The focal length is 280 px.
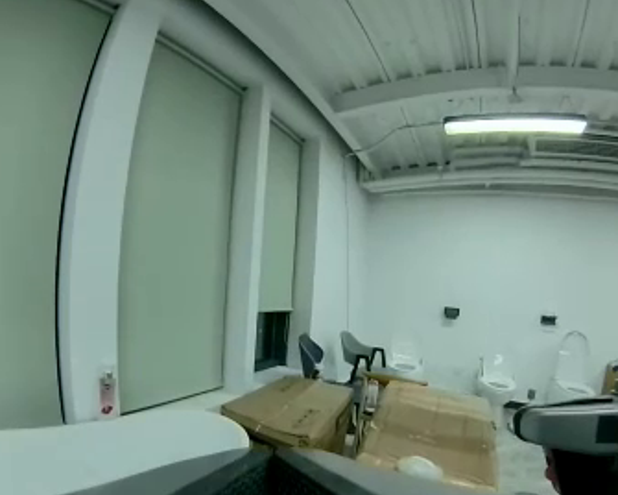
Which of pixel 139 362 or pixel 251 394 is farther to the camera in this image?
pixel 251 394

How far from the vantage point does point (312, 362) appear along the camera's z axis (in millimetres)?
1895

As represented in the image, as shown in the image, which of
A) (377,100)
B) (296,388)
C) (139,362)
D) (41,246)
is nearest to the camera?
(41,246)

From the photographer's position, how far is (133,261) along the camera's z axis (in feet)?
4.187

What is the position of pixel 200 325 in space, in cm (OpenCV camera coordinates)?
(-69.0, 48.7, 162.7)

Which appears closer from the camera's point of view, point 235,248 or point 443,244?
point 235,248

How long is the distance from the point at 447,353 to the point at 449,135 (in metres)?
2.592

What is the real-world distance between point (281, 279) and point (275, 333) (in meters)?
0.555

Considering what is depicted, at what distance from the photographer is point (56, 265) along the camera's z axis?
0.932 metres

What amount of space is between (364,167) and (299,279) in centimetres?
201.9

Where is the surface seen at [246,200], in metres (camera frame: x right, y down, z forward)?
(-0.424, -0.332, 1.910)

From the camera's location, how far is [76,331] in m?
0.852

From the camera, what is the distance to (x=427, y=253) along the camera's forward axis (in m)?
3.623

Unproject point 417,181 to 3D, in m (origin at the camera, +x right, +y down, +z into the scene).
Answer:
(1.353, -0.836, 3.496)

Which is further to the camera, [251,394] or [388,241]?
[388,241]

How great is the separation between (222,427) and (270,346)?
1.433 meters

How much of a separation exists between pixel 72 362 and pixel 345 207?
2980 millimetres

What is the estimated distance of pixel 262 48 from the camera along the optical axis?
71.58 inches

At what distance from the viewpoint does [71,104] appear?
1.014m

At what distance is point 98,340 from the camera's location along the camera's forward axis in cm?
92.7

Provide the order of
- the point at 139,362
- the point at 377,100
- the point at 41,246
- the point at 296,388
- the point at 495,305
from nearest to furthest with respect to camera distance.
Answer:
1. the point at 41,246
2. the point at 139,362
3. the point at 296,388
4. the point at 377,100
5. the point at 495,305

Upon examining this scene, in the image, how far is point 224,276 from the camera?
1.846 metres

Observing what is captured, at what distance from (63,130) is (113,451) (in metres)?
1.494
